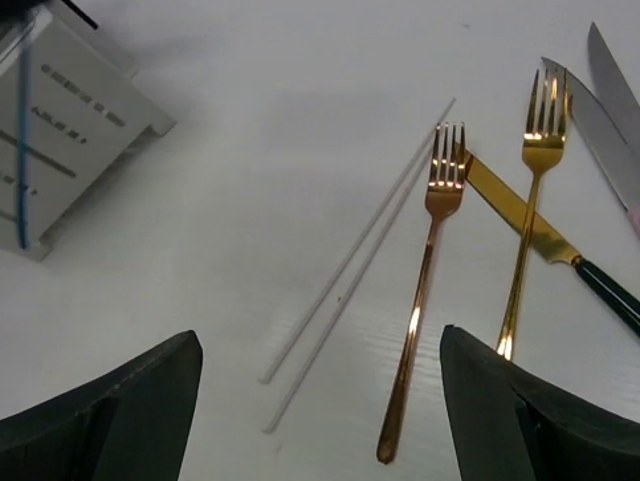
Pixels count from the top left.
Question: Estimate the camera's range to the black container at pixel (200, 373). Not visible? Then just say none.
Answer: none

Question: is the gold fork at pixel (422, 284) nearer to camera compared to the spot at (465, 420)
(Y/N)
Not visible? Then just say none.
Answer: N

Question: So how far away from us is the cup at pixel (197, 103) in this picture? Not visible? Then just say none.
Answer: none

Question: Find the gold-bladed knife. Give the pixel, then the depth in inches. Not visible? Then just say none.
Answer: (574, 264), 11.1 in

